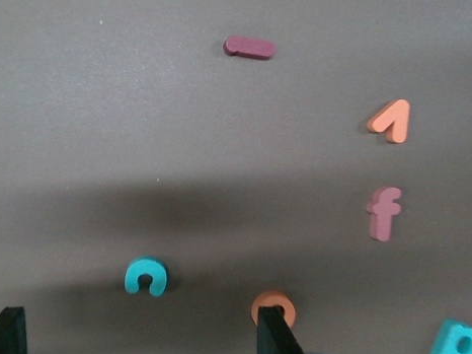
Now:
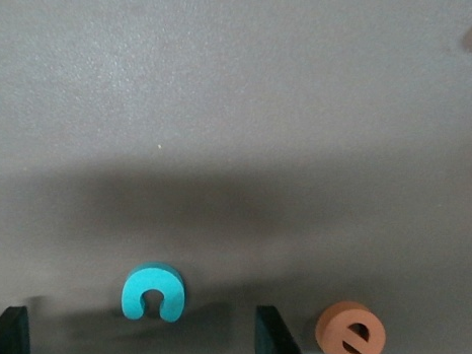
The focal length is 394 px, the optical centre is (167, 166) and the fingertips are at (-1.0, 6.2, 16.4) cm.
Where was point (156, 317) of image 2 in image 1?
[146, 293]
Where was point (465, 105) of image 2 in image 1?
[357, 167]
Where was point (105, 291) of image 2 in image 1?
[113, 273]
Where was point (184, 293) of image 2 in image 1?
[167, 278]
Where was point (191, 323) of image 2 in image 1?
[169, 297]
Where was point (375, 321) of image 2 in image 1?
[289, 304]
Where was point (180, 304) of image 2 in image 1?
[163, 285]
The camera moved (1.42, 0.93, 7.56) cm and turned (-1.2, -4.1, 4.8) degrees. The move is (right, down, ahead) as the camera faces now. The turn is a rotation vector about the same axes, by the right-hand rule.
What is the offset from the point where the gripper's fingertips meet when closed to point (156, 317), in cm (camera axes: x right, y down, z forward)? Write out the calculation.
Match in image 1: (146, 293)
Lens distortion: small
Without the rotation = (146, 293) rotated by (1.2, 4.1, -4.8) degrees = (185, 284)
Shift in y = 284 - 317 = -33 px
Pixels from centre = 284 - 166 = 118 px
Depth = (focal length * move down - pixels from centre * move ahead) / shift = (394 * 0.93 - 118 * 7.56) / (-33) = (366.42 - 892.08) / (-33) = -525.66 / (-33) = 15.9 cm
Right of the camera = (x - centre x) * depth / focal length = (156 - 167) * 15.9 / 394 = -0.4 cm
Down from the camera = (y - centre y) * depth / focal length = (317 - 166) * 15.9 / 394 = 6.1 cm
Offset = (right, down, depth) - fingertips = (-0.4, 6.1, 15.9) - (-1.0, 6.2, 16.4) = (0.6, -0.1, -0.5) cm
Would the fingertips close on that exact spot? yes
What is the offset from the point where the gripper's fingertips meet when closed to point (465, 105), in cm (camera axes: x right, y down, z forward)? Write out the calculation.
Match in image 1: (357, 167)
Lens distortion: small
Without the rotation = (357, 167) rotated by (1.2, 4.1, -4.8) degrees = (392, 141)
Shift in x = 392 - 465 = -73 px
Pixels from centre = 392 - 167 = 225 px
Depth = (focal length * move right - pixels from centre * move ahead) / shift = (394 * 1.42 - 225 * 7.56) / (-73) = (559.48 - 1701) / (-73) = -1141.52 / (-73) = 15.6 cm
Right of the camera: about 12.0 cm
Down from the camera: about -2.4 cm
Offset = (right, down, depth) - fingertips = (12.0, -2.4, 15.6) - (-1.0, 6.2, 16.4) = (13.0, -8.6, -0.8) cm
Would the fingertips close on that exact spot? no
